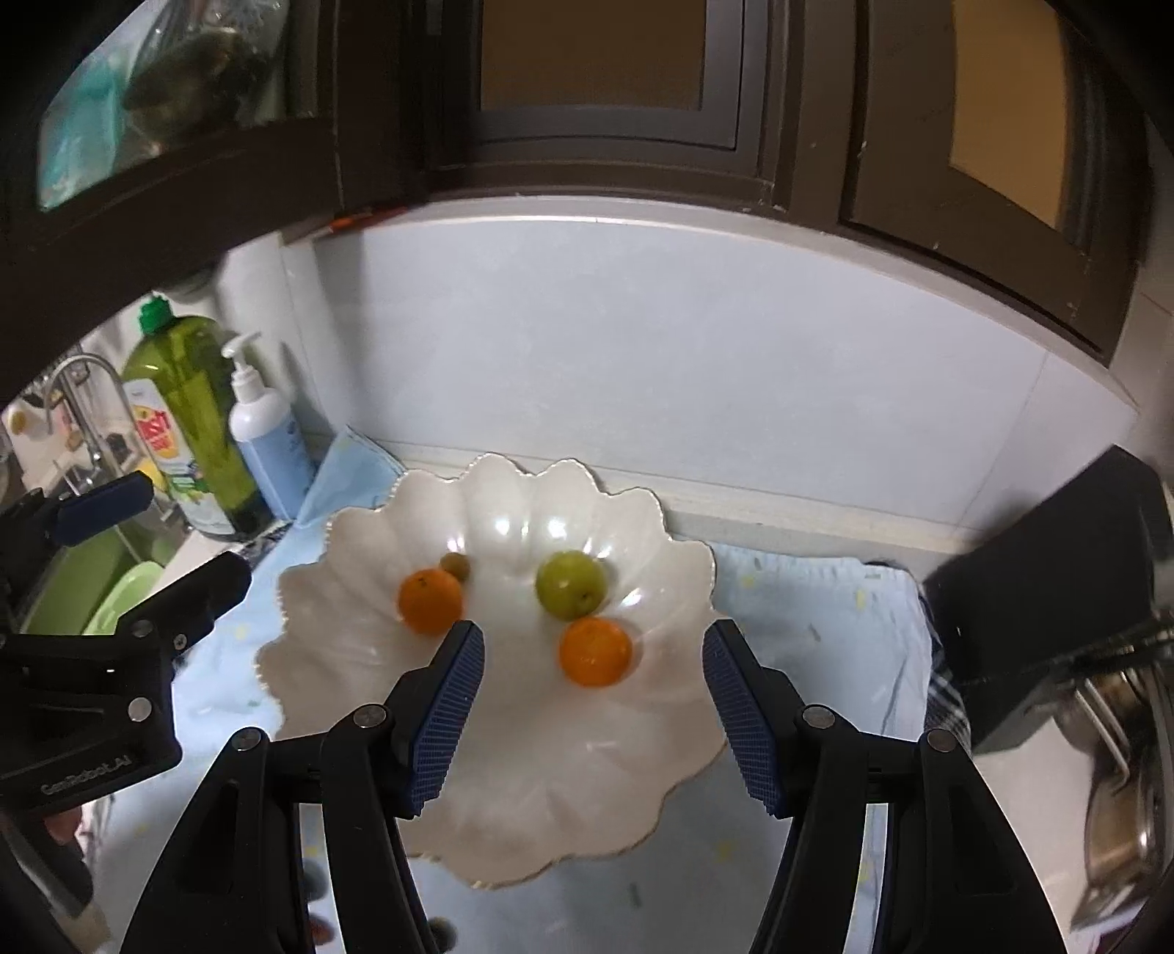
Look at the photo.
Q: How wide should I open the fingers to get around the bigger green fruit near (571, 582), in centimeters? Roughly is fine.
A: 5 centimeters.
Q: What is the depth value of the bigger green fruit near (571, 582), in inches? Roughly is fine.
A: 11 inches.
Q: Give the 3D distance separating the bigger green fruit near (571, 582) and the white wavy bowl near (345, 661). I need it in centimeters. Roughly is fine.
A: 17 centimeters.
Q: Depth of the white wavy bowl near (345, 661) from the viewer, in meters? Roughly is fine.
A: 0.26 meters.
